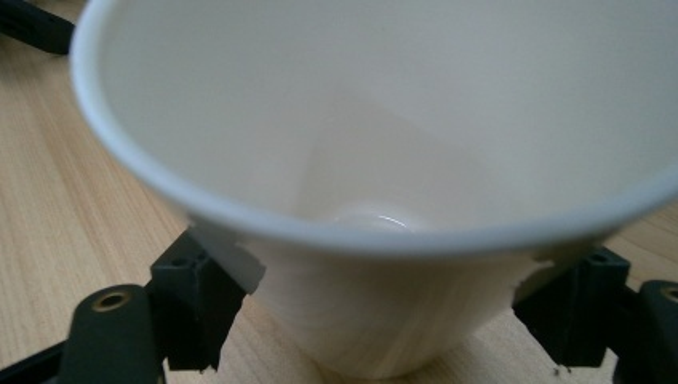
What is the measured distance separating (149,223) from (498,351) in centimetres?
14.3

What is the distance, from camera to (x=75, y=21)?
25.2 cm

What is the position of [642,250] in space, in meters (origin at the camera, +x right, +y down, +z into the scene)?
(0.112, 0.022, 0.128)

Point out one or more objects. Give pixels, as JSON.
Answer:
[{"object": "open cup", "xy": [384, 160]}]

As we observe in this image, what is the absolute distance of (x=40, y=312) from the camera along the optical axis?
0.424 feet

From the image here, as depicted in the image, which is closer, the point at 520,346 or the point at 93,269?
the point at 520,346

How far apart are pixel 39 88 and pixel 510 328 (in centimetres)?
27.6

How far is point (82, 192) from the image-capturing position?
0.16 meters

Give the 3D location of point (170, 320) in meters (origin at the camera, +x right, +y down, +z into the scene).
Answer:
(-0.034, 0.026, 0.069)

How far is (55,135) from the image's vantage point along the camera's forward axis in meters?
0.18

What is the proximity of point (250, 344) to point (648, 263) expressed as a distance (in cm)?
14.5

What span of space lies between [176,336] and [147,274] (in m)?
0.08

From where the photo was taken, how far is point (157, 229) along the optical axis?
0.479 ft

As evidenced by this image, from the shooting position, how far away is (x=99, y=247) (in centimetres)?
14.3

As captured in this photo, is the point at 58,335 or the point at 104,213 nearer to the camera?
the point at 58,335

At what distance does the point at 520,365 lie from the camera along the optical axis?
4.32 inches

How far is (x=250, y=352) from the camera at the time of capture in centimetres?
11.6

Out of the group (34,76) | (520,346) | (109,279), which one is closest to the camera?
(520,346)
